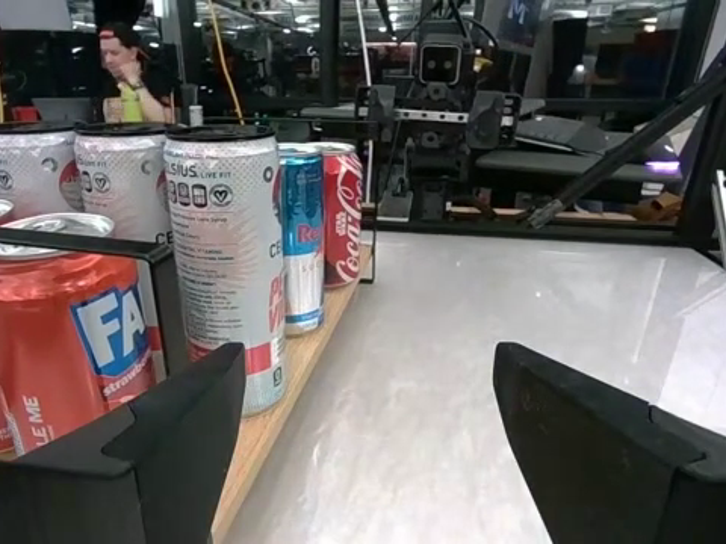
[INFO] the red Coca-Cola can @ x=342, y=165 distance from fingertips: 12 inches
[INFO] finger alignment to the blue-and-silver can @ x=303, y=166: 1 inch to the left / 1 inch up
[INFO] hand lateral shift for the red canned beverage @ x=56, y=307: 4 inches to the left
